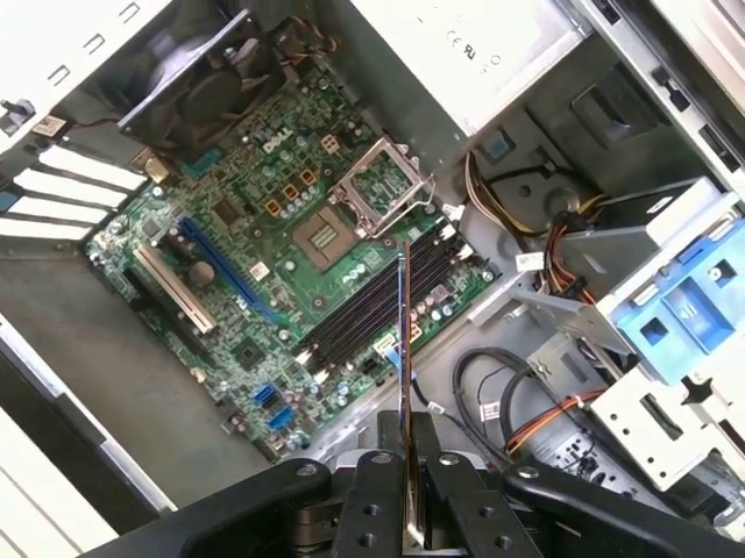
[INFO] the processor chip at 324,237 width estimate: 39 mm
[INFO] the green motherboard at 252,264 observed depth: 376 mm
